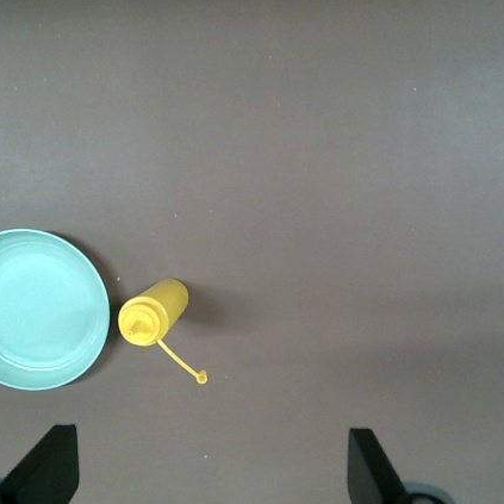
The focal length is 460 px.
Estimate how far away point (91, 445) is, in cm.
59.9
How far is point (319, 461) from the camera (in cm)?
59.5
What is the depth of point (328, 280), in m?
0.563
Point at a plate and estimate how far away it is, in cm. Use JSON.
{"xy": [28, 303], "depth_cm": 57.0}
